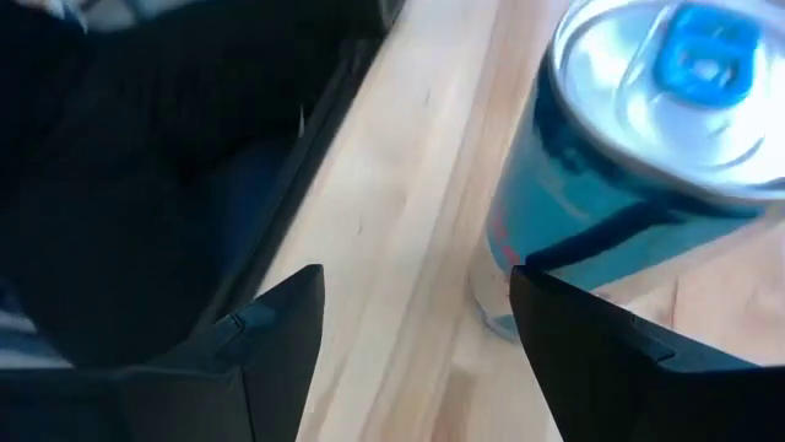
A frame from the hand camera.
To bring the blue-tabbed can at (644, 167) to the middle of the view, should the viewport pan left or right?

right

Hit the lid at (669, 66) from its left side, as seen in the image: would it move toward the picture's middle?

no

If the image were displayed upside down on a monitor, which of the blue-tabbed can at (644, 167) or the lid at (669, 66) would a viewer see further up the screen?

the blue-tabbed can

